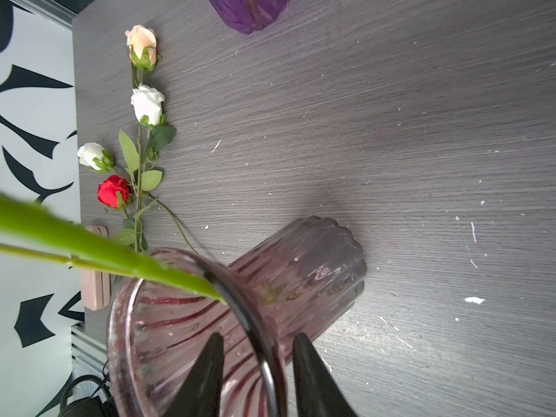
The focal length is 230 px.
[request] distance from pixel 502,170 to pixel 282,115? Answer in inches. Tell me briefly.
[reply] ~8.6 inches
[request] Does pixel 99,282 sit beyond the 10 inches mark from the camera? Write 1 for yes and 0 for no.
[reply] 1
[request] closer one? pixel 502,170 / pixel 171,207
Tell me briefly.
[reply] Pixel 502,170 is in front.
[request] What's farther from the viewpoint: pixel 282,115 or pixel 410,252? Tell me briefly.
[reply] Pixel 282,115 sits farther back.
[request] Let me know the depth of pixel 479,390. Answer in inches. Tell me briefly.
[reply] I'd say 8.7 inches.
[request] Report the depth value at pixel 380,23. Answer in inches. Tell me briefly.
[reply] Around 9.7 inches.
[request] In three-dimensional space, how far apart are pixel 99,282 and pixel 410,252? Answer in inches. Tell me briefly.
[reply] The distance is about 22.1 inches.
